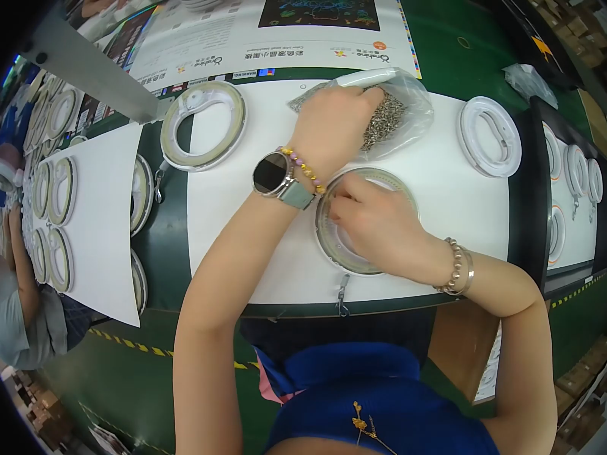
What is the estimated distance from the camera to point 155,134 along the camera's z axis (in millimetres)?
287

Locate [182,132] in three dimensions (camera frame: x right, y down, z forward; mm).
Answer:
(-178, -136, 283)

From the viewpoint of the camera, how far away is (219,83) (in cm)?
26.2

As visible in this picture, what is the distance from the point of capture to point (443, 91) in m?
0.353

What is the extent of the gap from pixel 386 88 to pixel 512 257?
341 mm

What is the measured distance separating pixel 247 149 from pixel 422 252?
0.773 feet

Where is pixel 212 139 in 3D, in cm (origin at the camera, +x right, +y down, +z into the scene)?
(-12.8, -12.0, 28.9)

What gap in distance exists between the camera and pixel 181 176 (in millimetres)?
288

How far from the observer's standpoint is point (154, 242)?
0.294 metres

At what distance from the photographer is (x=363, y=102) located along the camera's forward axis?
18.5 centimetres

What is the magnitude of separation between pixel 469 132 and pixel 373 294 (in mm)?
274

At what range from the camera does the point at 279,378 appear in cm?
36.6

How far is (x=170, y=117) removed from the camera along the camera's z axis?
0.873ft

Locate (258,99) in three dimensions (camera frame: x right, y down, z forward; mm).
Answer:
(-65, -175, 283)

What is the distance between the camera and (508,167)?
256mm
